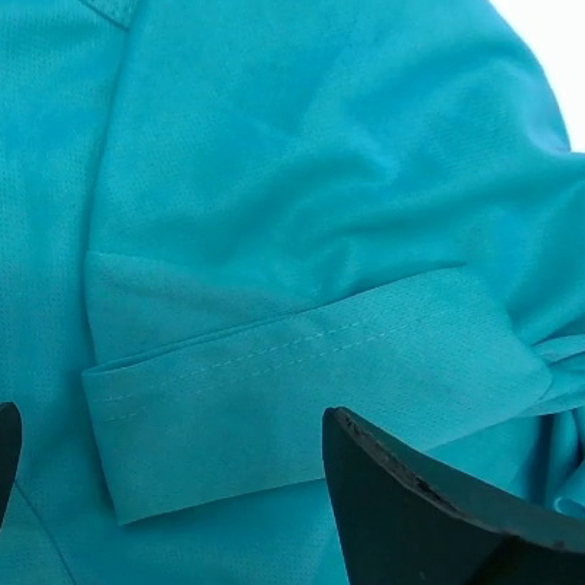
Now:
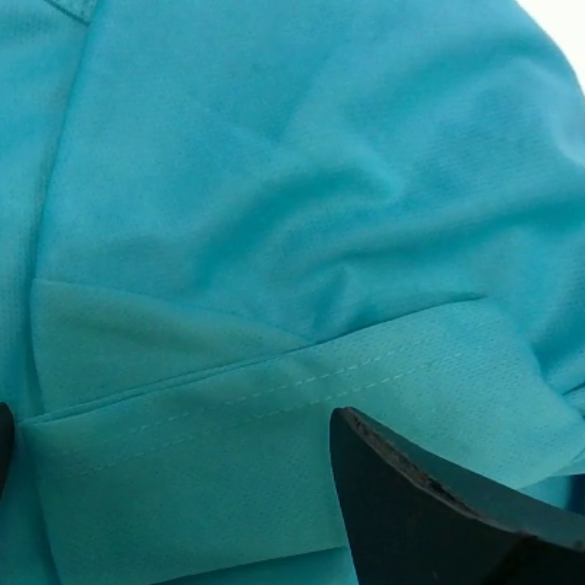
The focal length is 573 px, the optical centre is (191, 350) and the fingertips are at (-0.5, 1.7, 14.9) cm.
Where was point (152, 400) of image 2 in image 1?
[186, 354]
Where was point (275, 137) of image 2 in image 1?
[290, 128]
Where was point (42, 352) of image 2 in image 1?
[95, 313]
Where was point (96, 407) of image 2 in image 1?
[139, 360]
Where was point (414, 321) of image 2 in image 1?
[406, 285]
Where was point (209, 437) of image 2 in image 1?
[235, 384]
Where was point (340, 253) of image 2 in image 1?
[344, 227]
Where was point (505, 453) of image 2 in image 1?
[482, 394]
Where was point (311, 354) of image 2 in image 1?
[320, 314]
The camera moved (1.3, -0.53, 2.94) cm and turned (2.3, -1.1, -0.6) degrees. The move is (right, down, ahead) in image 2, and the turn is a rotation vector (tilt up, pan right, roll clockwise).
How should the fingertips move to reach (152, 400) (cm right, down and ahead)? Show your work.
In image 1: (186, 354)
Lens distortion: small
With the camera's turn undone = (186, 354) rotated by (-2.3, 1.1, 0.6) degrees = (197, 377)
Disparity in x = 197 - 152 = 45 px
Pixels from centre = 197 - 191 = 6 px
Depth = (focal length * move right - pixels from centre * move ahead) / disparity = (573 * 1.3 - 6 * 2.94) / 45 = (744.9 - 17.64) / 45 = 727.26 / 45 = 16.2 cm
Right of the camera = (x - centre x) * depth / focal length = (152 - 191) * 16.2 / 573 = -1.1 cm
Down from the camera = (y - centre y) * depth / focal length = (400 - 350) * 16.2 / 573 = 1.4 cm
From the fingertips = (right, down, depth) - fingertips = (-1.1, 1.4, 16.2) - (-0.5, 1.7, 14.9) = (-0.6, -0.3, 1.3) cm
Would the fingertips close on that exact spot? maybe
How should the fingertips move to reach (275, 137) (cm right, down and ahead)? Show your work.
In image 1: (290, 128)
Lens distortion: small
With the camera's turn undone = (290, 128) rotated by (-2.3, 1.1, 0.6) degrees = (302, 154)
Disparity in x = 302 - 275 = 27 px
Pixels from centre = 302 - 191 = 111 px
Depth = (focal length * move right - pixels from centre * move ahead) / disparity = (573 * 1.3 - 111 * 2.94) / 27 = (744.9 - 326.34) / 27 = 418.56 / 27 = 15.5 cm
Right of the camera = (x - centre x) * depth / focal length = (275 - 191) * 15.5 / 573 = 2.3 cm
Down from the camera = (y - centre y) * depth / focal length = (137 - 350) * 15.5 / 573 = -5.8 cm
From the fingertips = (right, down, depth) - fingertips = (2.3, -5.8, 15.5) - (-0.5, 1.7, 14.9) = (2.8, -7.5, 0.6) cm
Would the fingertips close on that exact spot? no
